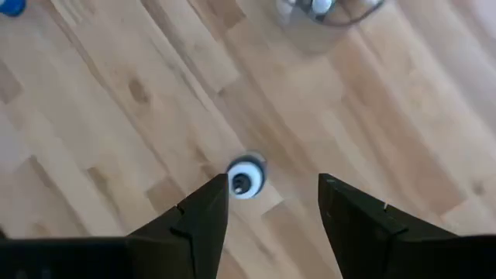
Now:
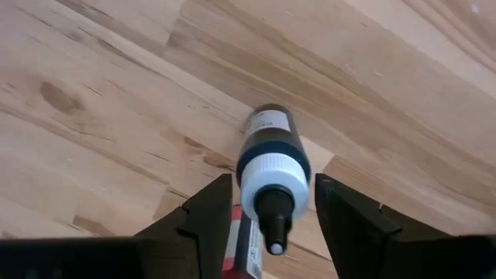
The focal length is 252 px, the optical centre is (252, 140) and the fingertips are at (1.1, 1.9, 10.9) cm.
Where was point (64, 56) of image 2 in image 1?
[157, 72]
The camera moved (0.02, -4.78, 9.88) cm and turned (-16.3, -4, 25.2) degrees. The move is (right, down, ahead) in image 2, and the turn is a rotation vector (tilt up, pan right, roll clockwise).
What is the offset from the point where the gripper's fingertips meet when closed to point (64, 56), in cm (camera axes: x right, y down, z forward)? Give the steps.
Match in image 1: (157, 72)
Lens distortion: small
Corrected for the turn = (157, 72) rotated by (16.3, 4, -25.2) degrees = (131, 42)
Shift in x = 131 - 64 = 67 px
Pixels from centre = 131 - 252 = -121 px
Depth = (focal length · move right - pixels from centre · move ahead) / shift = (252 · 0.02 - (-121) · 9.88) / 67 = (5.04 - (-1195.48)) / 67 = 1200.52 / 67 = 17.9 cm
Right of the camera ≈ -13.5 cm
Down from the camera ≈ -6.0 cm
From the fingertips = (right, down, depth) - fingertips = (-13.5, -6.0, 17.9) - (1.1, 1.9, 10.9) = (-14.6, -7.9, 7.0) cm
Between the fingers? no
